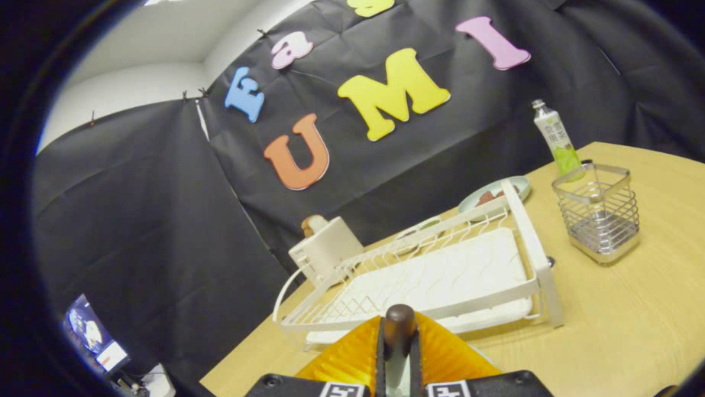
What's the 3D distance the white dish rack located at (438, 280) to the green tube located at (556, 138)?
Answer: 42.4 centimeters
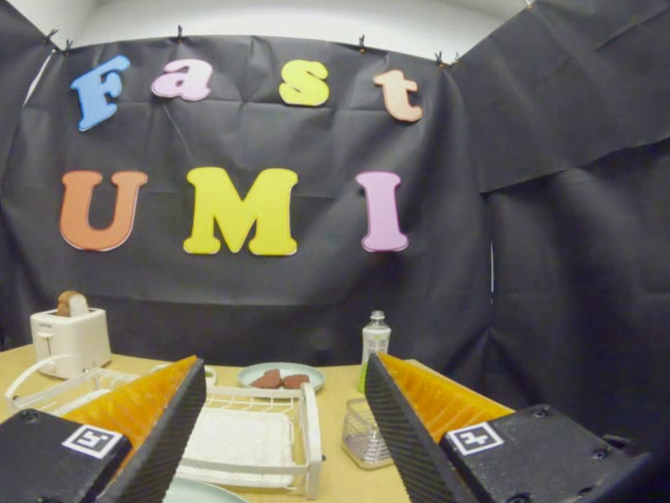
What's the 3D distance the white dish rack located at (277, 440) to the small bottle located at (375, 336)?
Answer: 32.7 centimeters
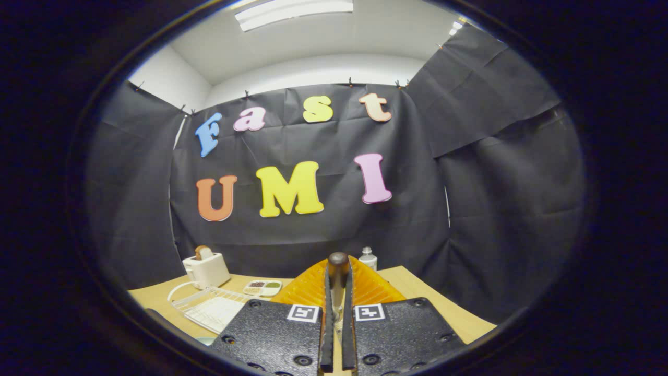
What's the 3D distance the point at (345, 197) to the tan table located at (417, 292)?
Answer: 63.0 centimeters
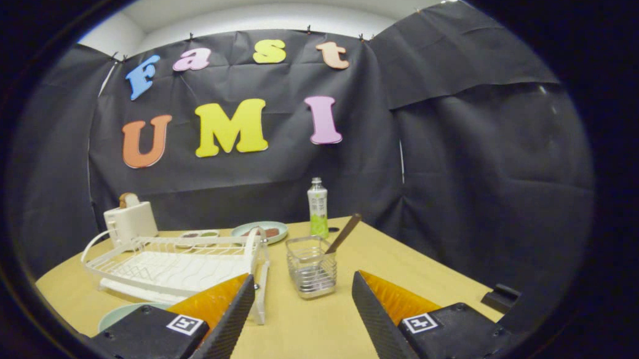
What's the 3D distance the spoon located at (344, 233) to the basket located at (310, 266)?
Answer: 8.5 centimeters
